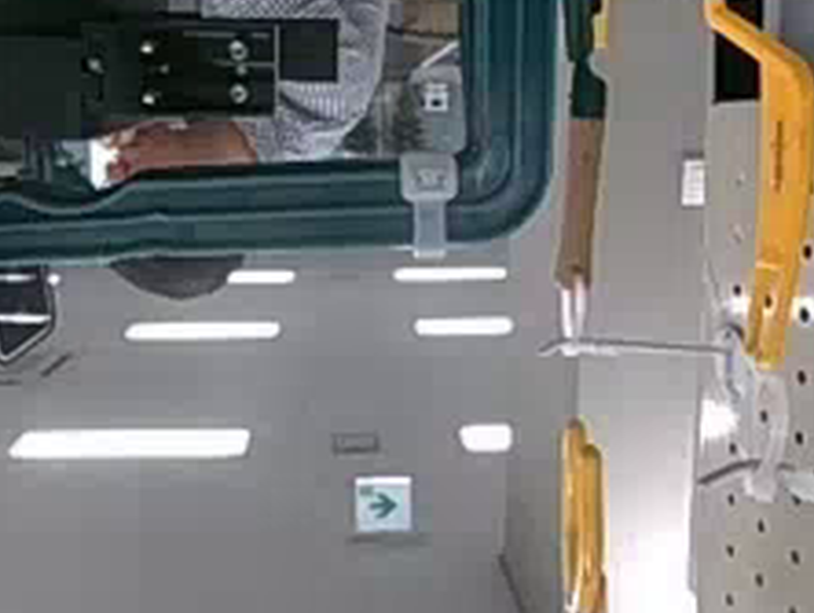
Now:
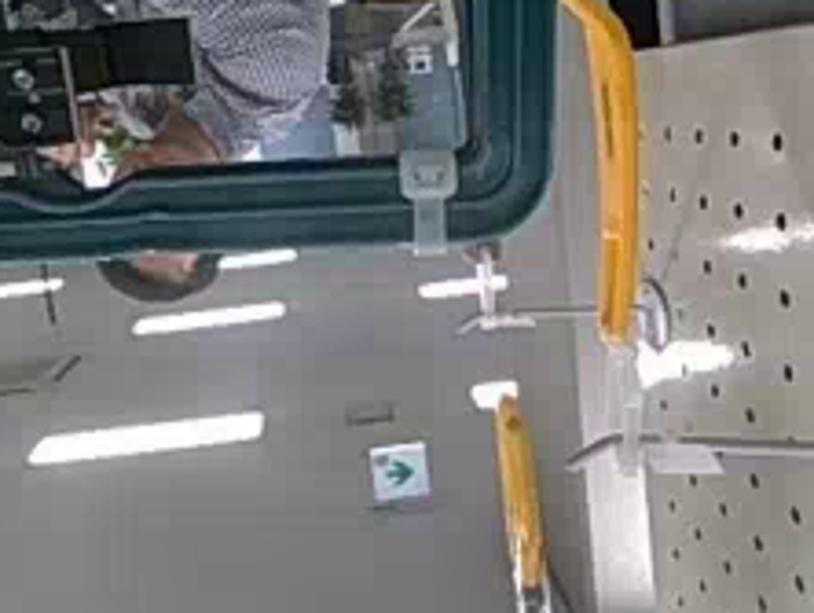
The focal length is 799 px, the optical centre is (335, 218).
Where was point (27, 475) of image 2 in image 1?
[10, 473]
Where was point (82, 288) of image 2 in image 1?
[83, 284]
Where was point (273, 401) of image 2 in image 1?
[258, 420]
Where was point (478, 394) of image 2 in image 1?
[468, 435]
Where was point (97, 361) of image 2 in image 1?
[86, 361]
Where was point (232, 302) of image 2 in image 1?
[226, 317]
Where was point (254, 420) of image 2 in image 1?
[239, 437]
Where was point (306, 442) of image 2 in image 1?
[290, 465]
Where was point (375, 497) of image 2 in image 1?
[356, 528]
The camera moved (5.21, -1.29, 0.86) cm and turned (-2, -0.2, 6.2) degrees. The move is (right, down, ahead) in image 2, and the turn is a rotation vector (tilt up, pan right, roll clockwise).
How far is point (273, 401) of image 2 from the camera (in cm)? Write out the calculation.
Same point in image 1: (258, 420)
Lens distortion: small
Without the rotation = (258, 420) rotated by (2, 0.2, -6.2) degrees = (282, 397)
Shift in x = 282 - 273 = 9 px, too small to triangulate
Estimated depth ~ 337.0 cm
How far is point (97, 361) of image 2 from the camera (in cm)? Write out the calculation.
Same point in image 1: (86, 361)
Lens distortion: small
Without the rotation = (86, 361) rotated by (2, 0.2, -6.2) degrees = (106, 358)
Shift in x = 106 - 97 = 9 px, too small to triangulate
Estimated depth ~ 353.8 cm
